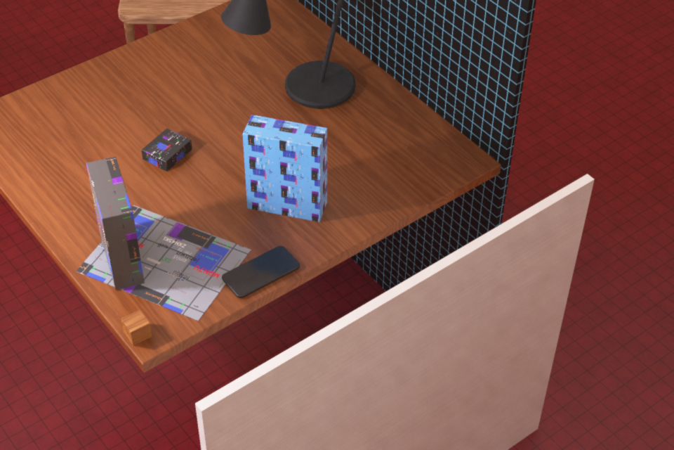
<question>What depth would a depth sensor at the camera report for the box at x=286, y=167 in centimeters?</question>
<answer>242 centimetres.</answer>
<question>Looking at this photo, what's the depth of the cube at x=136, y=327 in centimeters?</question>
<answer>226 centimetres.</answer>
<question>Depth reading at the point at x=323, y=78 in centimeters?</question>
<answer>279 centimetres.</answer>
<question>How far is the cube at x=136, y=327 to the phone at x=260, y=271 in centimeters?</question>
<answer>28 centimetres.</answer>
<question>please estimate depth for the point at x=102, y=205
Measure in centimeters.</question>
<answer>225 centimetres.</answer>
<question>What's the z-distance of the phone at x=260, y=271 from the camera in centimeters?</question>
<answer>240 centimetres.</answer>
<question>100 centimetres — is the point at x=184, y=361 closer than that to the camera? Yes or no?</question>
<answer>No.</answer>
